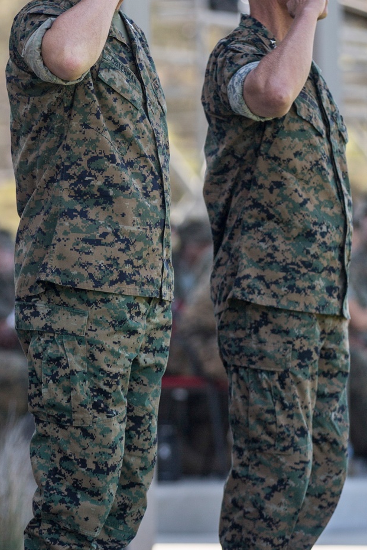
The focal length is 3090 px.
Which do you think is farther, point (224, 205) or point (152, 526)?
point (152, 526)

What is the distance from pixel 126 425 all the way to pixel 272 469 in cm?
62

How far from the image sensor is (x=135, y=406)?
7.84 m

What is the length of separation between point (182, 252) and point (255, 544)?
43.3 feet

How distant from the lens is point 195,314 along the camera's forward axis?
18.0 m

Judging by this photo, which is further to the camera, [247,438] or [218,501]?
[218,501]

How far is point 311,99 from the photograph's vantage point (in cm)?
864

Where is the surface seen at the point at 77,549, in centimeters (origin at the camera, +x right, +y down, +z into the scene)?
(-26, 67, 755)

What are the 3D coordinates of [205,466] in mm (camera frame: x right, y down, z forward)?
(132, 1158, 18622)

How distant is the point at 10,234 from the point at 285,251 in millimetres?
12475

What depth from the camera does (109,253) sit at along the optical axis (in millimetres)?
7587

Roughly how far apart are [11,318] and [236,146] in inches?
369

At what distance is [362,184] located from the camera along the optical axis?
67.3m

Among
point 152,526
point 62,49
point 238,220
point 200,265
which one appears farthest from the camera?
point 200,265

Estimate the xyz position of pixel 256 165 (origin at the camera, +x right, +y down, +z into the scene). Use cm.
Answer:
(20, -30, 857)

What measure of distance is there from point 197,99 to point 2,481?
684 inches

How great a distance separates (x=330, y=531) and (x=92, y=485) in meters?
9.41

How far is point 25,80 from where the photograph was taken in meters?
7.71

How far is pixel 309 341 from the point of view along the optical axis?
840cm

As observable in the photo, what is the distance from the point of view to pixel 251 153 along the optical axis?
28.3ft

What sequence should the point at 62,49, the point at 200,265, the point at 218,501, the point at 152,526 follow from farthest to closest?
1. the point at 200,265
2. the point at 218,501
3. the point at 152,526
4. the point at 62,49

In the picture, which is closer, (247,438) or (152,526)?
(247,438)

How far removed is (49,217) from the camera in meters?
7.64
